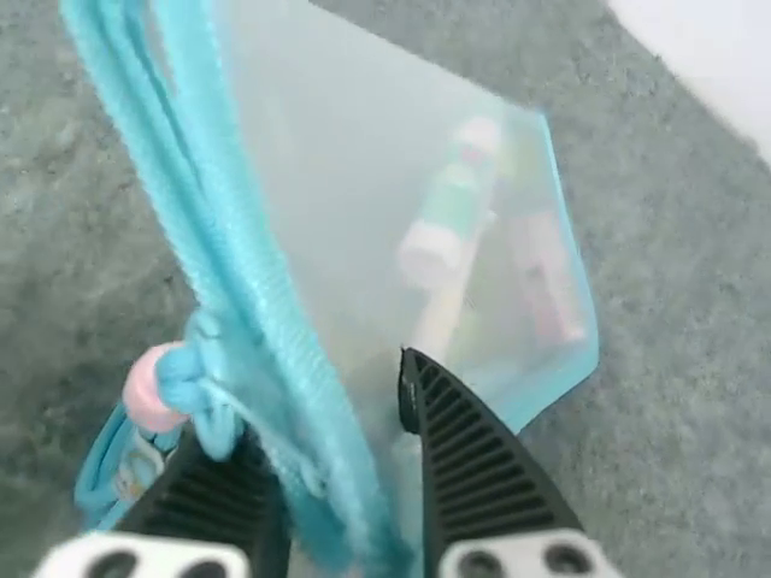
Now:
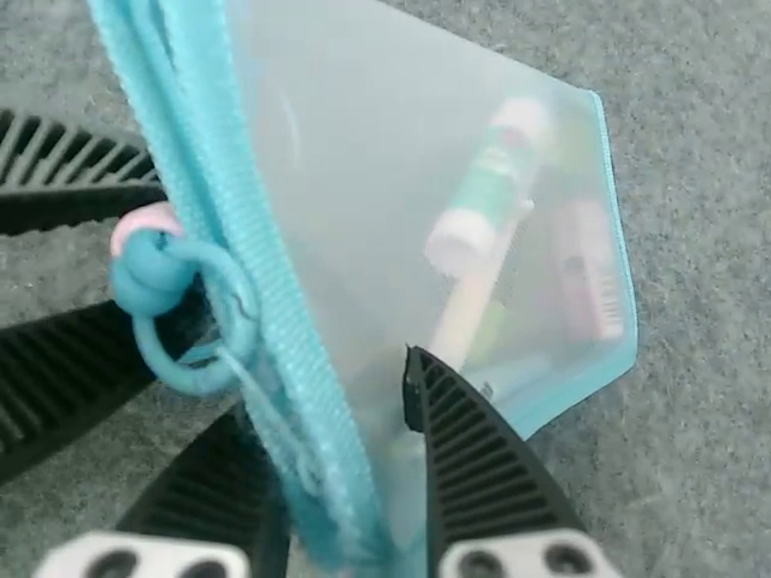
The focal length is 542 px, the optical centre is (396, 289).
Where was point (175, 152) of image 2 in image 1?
moved
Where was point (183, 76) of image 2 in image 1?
moved
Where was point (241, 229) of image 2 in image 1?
moved
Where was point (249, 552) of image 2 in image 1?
on the gripper
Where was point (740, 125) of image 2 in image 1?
[613, 158]
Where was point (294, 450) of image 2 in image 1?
moved
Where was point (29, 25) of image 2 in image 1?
out of view
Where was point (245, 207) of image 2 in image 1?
on the gripper
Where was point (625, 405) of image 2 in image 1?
hidden
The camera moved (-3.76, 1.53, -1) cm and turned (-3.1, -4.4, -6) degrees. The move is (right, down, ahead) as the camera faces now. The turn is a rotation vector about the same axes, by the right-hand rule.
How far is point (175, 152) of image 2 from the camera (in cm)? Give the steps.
In image 1: it moved, so can't triangulate
Estimated depth: about 8.9 cm
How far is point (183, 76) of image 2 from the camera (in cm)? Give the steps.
In image 1: it moved, so can't triangulate
Estimated depth: about 8.7 cm
